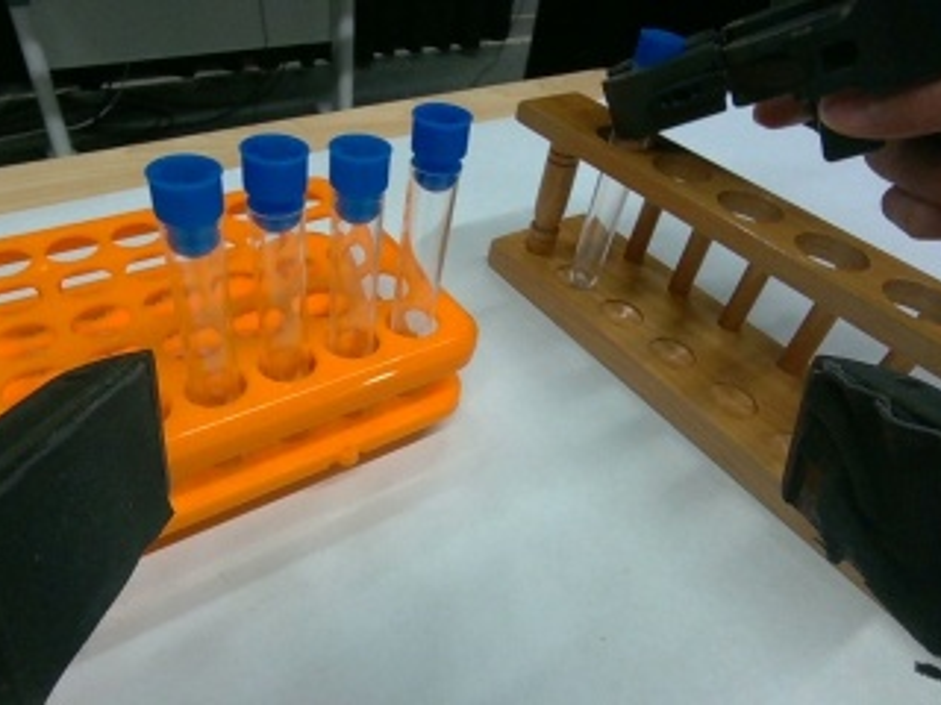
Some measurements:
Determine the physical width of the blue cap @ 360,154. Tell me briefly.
Around 1.4cm across.
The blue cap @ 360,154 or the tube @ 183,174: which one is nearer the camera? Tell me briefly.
Looks like the tube.
